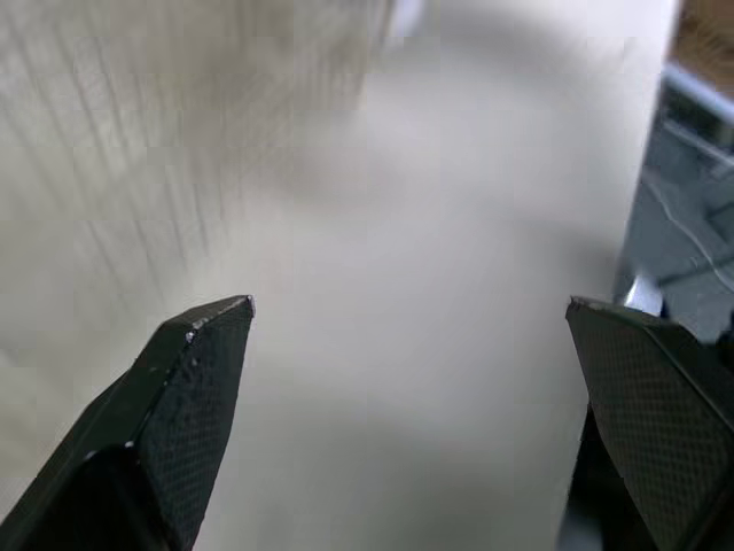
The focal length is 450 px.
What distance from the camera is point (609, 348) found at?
8.5 cm

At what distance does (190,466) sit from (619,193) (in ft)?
1.062

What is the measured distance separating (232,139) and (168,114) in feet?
0.114

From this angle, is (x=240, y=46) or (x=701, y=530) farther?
(x=240, y=46)

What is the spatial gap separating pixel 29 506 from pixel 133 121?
22.0 cm

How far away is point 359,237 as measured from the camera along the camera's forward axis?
0.239m

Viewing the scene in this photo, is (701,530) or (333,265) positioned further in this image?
(333,265)

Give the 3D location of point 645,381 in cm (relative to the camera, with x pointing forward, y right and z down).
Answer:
(7.3, 4.4, 1.7)

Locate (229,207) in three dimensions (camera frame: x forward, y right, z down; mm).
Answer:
(225, -69, -34)

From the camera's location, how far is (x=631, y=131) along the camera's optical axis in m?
0.343

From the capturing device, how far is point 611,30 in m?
0.392

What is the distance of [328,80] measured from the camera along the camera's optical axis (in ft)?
0.899

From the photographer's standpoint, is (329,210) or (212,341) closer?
(212,341)

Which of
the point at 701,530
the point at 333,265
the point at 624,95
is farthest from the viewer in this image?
the point at 624,95

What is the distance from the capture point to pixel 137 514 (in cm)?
5.9

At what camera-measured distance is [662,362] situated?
0.068 m

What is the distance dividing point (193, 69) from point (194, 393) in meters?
0.236

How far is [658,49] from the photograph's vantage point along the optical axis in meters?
0.402

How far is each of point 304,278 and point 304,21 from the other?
0.576 ft

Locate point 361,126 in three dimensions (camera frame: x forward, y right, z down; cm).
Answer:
(26.8, -0.5, -8.7)

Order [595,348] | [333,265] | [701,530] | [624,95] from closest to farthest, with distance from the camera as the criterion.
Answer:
1. [701,530]
2. [595,348]
3. [333,265]
4. [624,95]

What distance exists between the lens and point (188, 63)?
0.251m

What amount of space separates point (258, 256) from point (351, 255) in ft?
0.152
